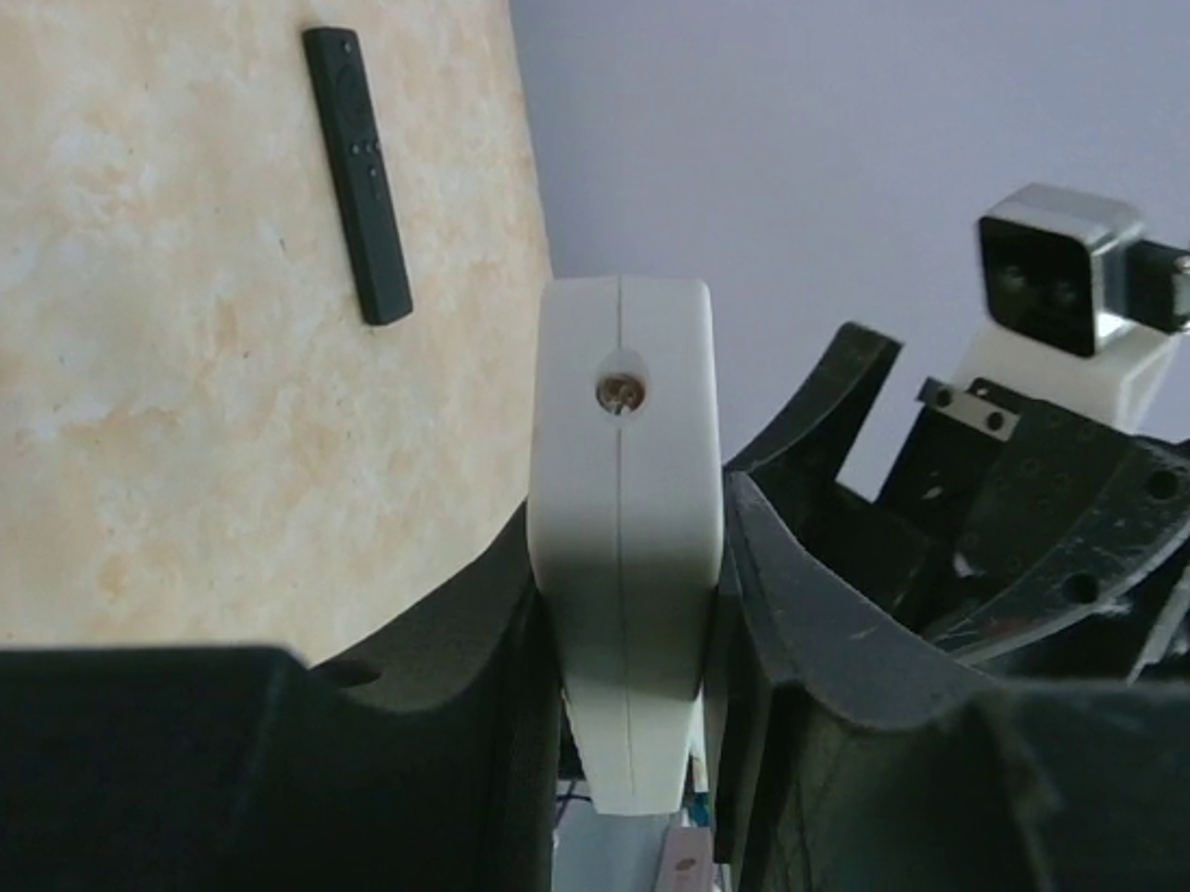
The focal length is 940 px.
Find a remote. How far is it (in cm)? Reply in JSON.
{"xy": [335, 55], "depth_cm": 46.5}
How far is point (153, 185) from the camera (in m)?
0.35
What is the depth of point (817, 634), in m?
0.09
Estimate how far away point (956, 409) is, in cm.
29.0
